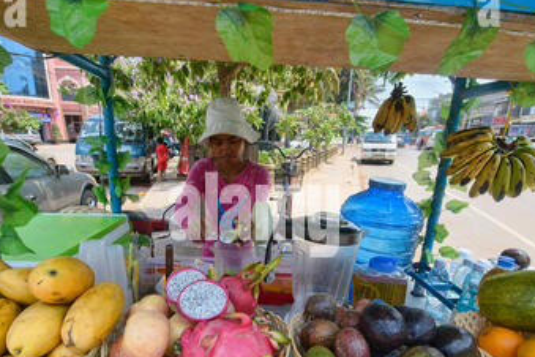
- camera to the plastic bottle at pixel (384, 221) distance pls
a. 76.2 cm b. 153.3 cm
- b
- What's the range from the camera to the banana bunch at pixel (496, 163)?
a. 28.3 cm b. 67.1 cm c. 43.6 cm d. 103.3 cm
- d
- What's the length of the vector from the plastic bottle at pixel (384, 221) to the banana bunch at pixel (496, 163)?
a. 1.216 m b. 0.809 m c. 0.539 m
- c
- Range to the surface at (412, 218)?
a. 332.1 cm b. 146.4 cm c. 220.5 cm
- b
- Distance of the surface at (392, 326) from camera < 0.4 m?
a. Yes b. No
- b
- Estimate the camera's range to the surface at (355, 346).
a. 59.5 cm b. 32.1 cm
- a
